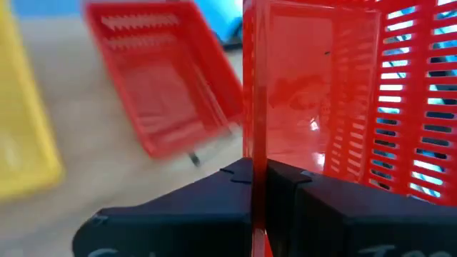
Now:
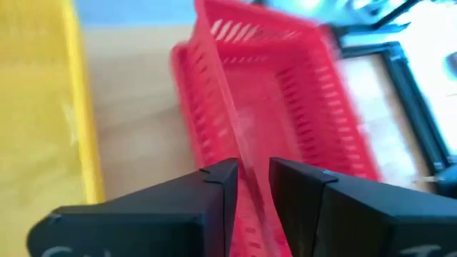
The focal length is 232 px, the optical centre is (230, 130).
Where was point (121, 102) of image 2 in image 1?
[47, 76]
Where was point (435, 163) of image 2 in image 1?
hidden
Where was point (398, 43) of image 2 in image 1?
hidden
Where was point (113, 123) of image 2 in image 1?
[43, 92]
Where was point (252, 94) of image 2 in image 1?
[163, 62]
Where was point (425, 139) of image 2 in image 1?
hidden
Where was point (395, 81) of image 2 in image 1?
hidden
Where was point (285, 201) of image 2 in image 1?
on the gripper
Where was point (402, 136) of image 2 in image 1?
hidden
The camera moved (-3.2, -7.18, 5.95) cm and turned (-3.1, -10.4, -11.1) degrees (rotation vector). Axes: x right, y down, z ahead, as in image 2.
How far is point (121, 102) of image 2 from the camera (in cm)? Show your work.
Match in image 1: (47, 76)
Lens distortion: small
Corrected for the turn = (47, 76) rotated by (3.1, 10.4, 11.1) degrees = (118, 42)
Disparity in y = 42 − 102 = -60 px
Pixels from centre = 42 − 130 = -88 px
Depth = (focal length × move down − pixels from centre × move ahead) ÷ disparity = (232 × (-7.18) − (-88) × 5.95) ÷ (-60) = (-1665.76 − (-523.6)) ÷ (-60) = -1142.16 ÷ (-60) = 19.0 cm
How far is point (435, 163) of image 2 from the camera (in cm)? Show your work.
Match in image 1: hidden, so can't triangulate
Estimated depth ≈ 52.5 cm
